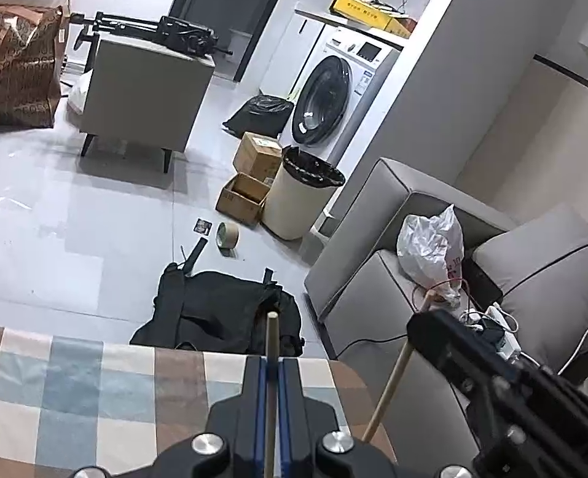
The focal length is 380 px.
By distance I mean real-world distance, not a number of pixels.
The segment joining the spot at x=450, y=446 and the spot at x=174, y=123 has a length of 4 feet.
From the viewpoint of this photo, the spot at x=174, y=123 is 4 feet away.
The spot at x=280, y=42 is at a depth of 9 feet.
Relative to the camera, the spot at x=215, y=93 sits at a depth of 9 feet.
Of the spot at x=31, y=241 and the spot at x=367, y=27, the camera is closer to the spot at x=31, y=241.
